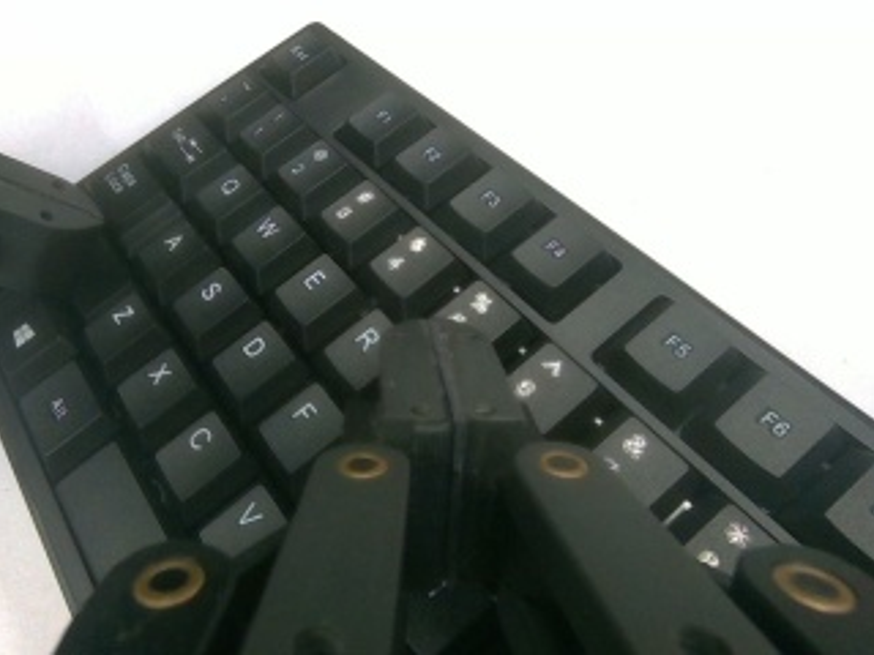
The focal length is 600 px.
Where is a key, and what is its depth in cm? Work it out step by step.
Location: (110, 514)
Endpoints: (73, 530), (140, 493)
Apparent size = √((140 - 73)² + (530 - 493)²) = 77 px
Physical size ≈ 1.5 cm
Depth = focal length · physical size / apparent size = 600 · 1.5 / 77 = 11.7 cm
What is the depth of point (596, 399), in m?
0.104
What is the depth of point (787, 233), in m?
0.136
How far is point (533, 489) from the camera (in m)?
0.063
